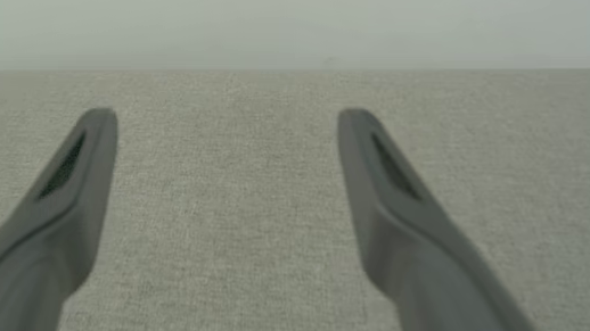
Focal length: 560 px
Of the two, pixel (40, 245) and pixel (588, 60), the farther is pixel (588, 60).
The image puts pixel (336, 33) at a depth of 64 cm.
Pixel (227, 100) appears at a camera distance of 43 cm.
Looking through the camera, pixel (244, 298) is about 28 cm away.
The depth of pixel (173, 80) is 46 cm.
The z-distance from the camera to pixel (209, 251) is 30 cm.
